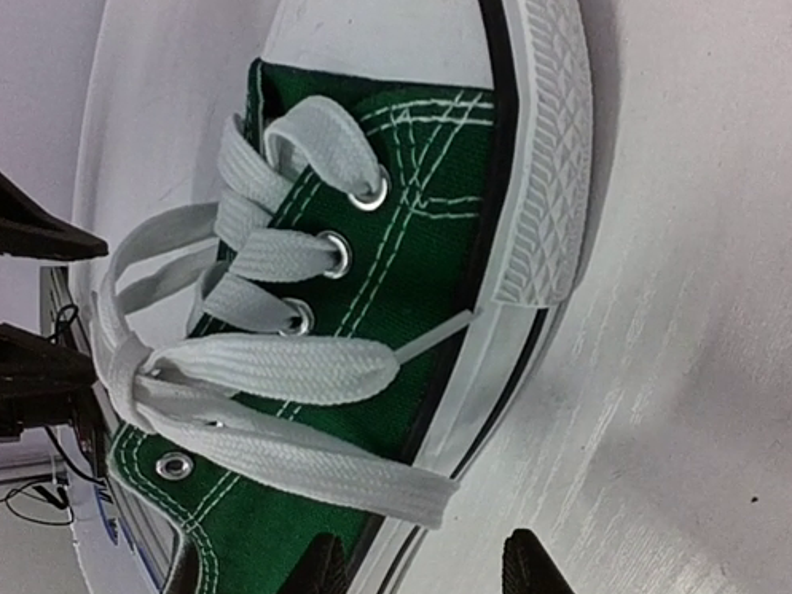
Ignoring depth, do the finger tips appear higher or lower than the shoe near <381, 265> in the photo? lower
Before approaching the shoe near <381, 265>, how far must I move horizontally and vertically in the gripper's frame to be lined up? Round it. 0.01 metres left / 0.04 metres up
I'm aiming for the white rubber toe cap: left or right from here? left
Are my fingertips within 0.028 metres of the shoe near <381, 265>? no
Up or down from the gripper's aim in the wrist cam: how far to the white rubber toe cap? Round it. 0.09 metres up
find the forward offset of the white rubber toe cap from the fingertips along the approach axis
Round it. 0.05 metres
